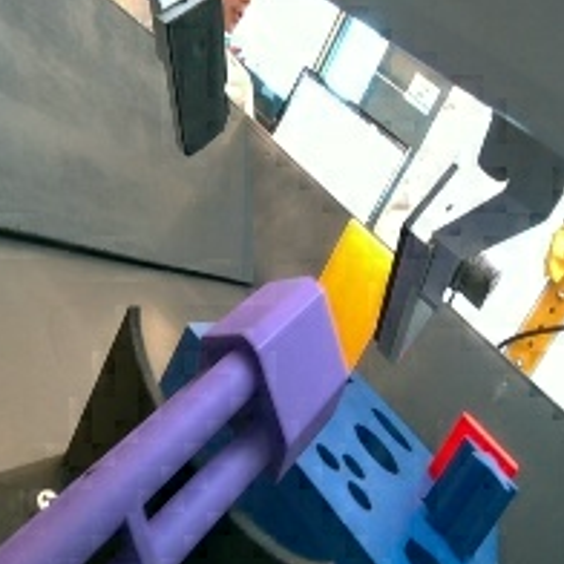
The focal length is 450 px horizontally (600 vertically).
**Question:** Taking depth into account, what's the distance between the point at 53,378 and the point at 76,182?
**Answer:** 174 mm.

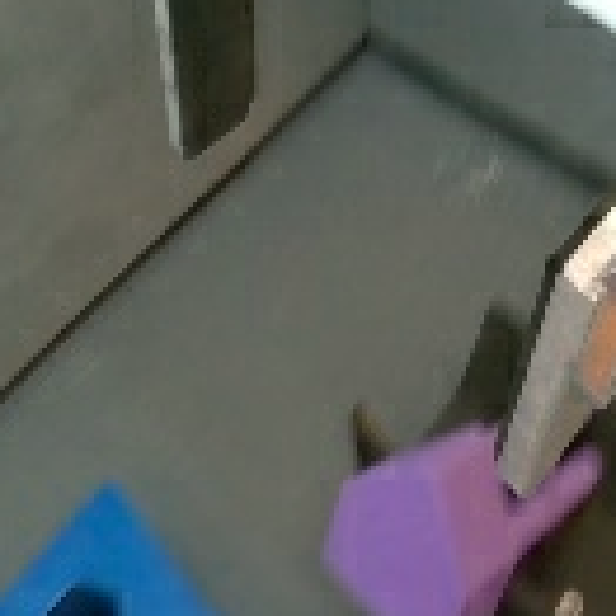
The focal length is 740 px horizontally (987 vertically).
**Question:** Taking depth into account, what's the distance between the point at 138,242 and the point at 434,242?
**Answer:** 189 mm.

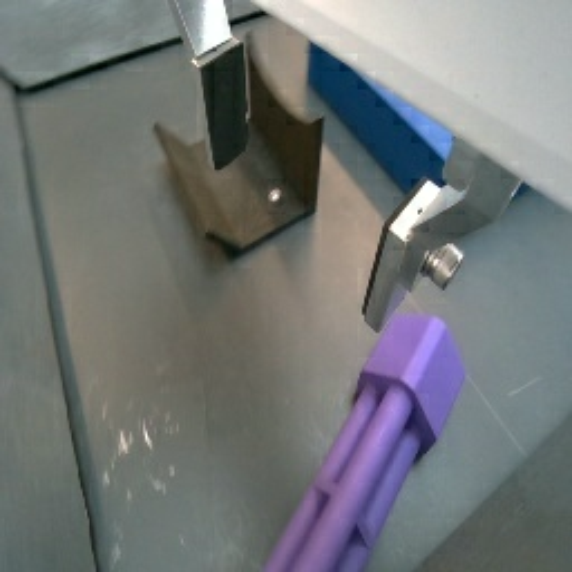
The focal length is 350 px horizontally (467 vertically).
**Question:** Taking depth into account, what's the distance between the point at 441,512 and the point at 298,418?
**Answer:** 96 mm.

